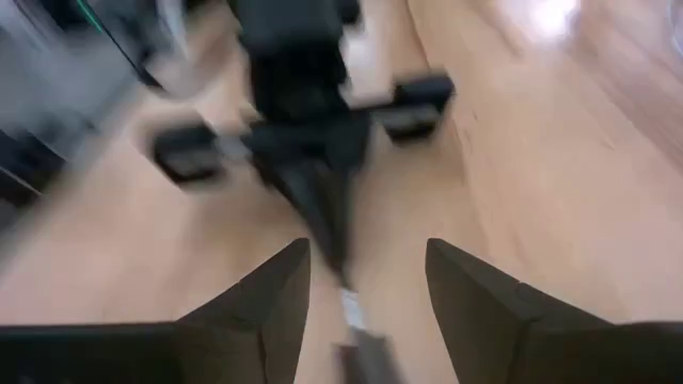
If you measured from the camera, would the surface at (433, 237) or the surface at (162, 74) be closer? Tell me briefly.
The surface at (433, 237) is the nearer one.

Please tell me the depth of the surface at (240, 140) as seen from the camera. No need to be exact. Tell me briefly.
I'd say 0.21 m.

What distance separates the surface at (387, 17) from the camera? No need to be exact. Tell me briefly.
0.41 m or so.

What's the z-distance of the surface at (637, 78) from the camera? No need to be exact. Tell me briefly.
Somewhere near 0.25 m.

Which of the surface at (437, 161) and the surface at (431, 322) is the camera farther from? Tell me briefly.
The surface at (437, 161) is more distant.

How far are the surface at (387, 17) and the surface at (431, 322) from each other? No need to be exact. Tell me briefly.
About 0.37 m apart.

